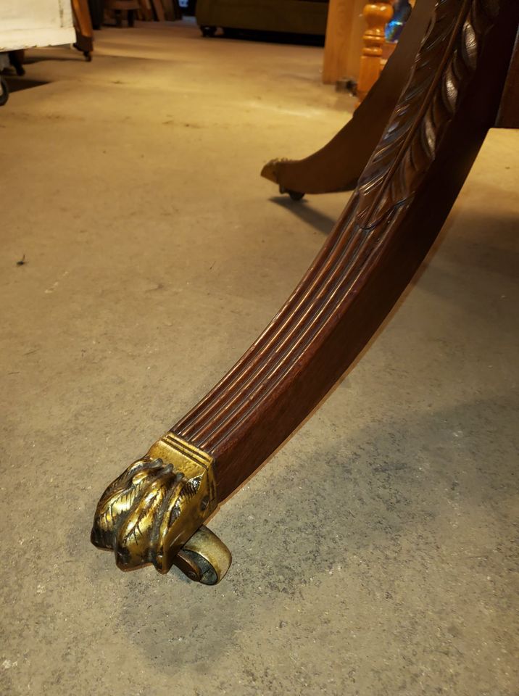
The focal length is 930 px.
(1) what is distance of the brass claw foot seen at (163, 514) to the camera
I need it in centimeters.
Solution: Roughly 47 cm from the viewpoint.
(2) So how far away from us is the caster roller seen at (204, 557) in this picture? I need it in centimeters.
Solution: Estimated at 51 cm.
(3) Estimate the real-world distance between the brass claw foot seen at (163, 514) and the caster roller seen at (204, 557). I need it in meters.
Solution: Looks like 0.05 m.
